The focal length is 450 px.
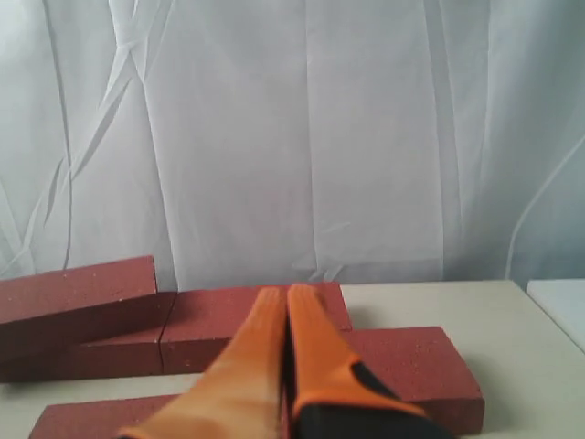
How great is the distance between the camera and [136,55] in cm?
66.7

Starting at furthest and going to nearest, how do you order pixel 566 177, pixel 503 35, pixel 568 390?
pixel 566 177
pixel 503 35
pixel 568 390

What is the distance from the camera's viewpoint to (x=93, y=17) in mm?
649

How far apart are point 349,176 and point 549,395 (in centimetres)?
39.2

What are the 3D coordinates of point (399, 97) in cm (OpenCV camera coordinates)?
(16.4, -15.5, 68.2)

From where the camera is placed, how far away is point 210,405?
0.07 meters

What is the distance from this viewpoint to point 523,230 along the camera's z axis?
29.69 inches

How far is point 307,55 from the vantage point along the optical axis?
661mm

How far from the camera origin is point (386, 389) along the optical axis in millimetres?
72

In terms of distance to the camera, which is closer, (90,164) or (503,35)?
(503,35)

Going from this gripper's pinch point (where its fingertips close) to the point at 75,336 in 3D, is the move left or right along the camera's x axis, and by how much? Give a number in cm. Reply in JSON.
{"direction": "left", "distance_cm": 25.9}

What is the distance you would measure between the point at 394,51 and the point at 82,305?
21.14 inches

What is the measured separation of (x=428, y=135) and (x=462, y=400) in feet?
1.28

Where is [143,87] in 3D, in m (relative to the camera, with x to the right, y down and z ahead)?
(-0.224, -0.171, 0.685)

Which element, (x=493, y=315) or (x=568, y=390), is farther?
(x=493, y=315)

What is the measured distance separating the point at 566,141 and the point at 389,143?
0.27 m

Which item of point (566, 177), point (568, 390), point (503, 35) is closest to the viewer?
point (568, 390)

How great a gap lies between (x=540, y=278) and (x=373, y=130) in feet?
1.29

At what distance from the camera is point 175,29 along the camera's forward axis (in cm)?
65.1

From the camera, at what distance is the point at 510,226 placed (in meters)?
0.75

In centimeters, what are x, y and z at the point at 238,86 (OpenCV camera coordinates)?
(-8.0, -17.2, 68.0)

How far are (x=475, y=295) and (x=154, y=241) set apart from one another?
1.766ft

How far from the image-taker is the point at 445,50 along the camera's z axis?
25.76 inches

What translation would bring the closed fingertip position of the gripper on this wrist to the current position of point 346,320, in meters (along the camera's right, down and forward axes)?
(0.072, 0.123, 0.460)

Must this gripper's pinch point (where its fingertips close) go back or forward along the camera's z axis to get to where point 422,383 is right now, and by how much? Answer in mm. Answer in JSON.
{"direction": "forward", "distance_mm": 352}

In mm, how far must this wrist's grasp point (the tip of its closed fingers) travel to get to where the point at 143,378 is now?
517

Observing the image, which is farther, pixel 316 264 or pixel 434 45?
pixel 316 264
